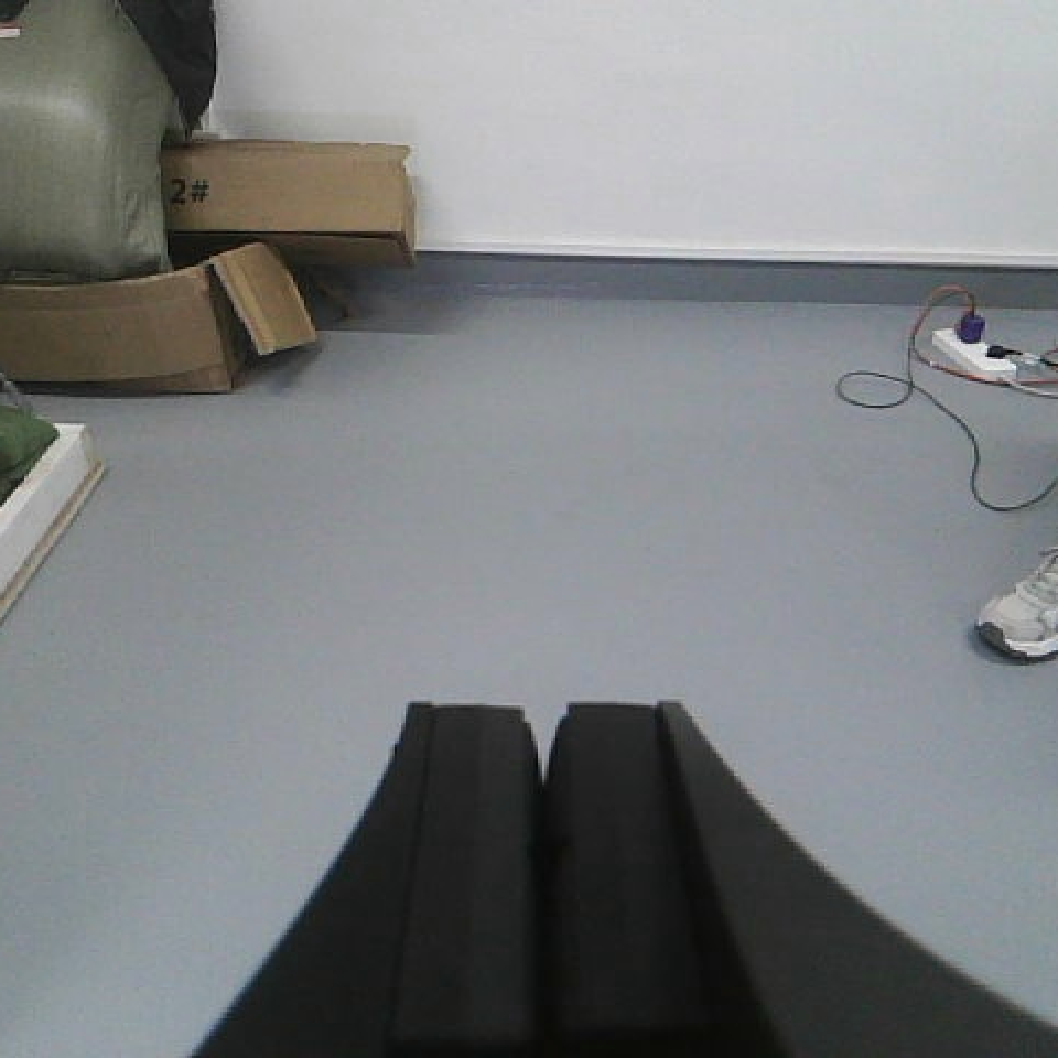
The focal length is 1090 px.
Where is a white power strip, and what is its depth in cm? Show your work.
Pixel: (973, 358)
Edge pixels: (933, 339), (1014, 374)
Size in pixels = sqrt((1014 - 933)^2 + (374 - 339)^2) = 88 px
Real size ≈ 19.3 cm
Depth = focal length * real size / size in pixels = 1090 * 19.3 / 88 = 239.1 cm
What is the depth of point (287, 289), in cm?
230.3
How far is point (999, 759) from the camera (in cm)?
139.1
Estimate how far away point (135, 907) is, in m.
1.175
